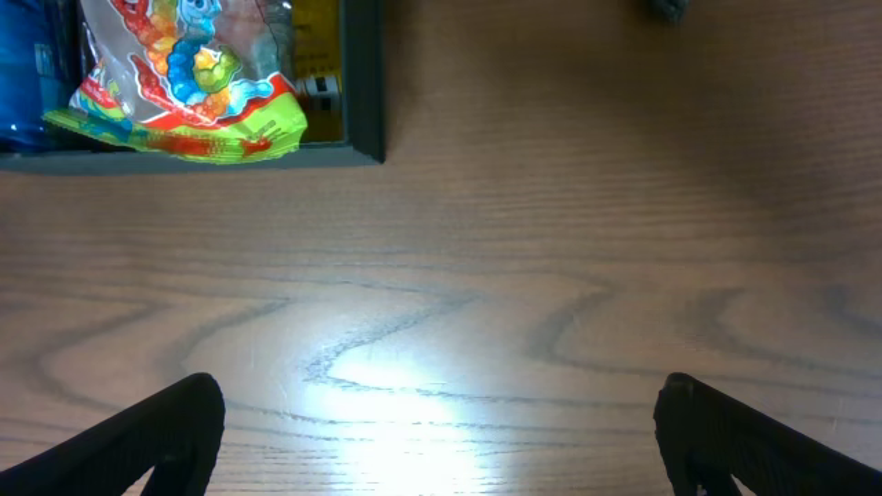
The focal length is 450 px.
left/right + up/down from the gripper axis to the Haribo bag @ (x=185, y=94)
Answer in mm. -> It's 102 millimeters to the left and 53 millimeters up in the gripper's frame.
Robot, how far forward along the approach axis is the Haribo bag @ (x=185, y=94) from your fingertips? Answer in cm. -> Around 11.5 centimeters to go.
